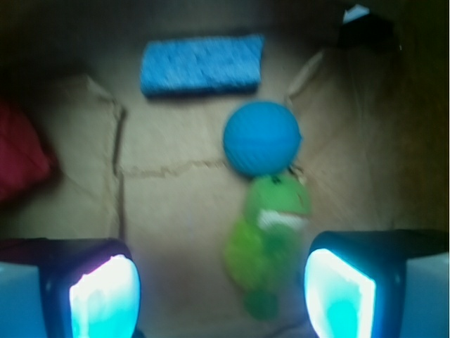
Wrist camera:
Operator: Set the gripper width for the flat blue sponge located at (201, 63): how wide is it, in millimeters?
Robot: 30 millimeters.
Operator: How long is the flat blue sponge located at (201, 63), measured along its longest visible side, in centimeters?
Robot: 6.4 centimeters.
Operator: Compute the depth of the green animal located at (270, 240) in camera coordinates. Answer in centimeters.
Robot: 10.4 centimeters.
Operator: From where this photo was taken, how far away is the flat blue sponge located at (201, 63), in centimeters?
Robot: 12.1 centimeters.
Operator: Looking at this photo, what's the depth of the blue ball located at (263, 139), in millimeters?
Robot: 105 millimeters.
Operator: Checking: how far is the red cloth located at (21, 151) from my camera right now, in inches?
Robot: 3.9 inches.
